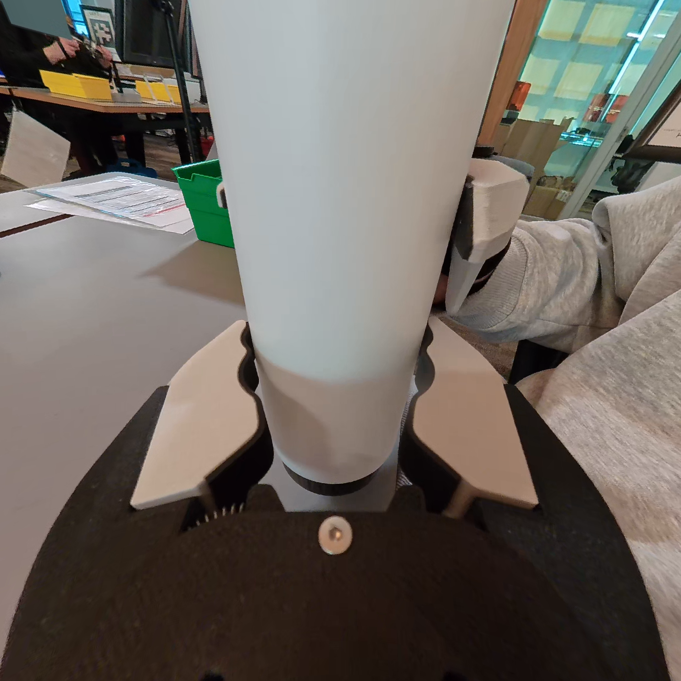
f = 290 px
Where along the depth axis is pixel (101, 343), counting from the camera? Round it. 11 inches
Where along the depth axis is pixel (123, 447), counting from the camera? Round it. 3 inches
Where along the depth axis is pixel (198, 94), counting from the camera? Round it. 135 inches
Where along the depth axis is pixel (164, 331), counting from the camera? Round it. 12 inches
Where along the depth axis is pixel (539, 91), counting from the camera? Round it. 174 inches
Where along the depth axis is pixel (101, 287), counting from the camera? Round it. 14 inches
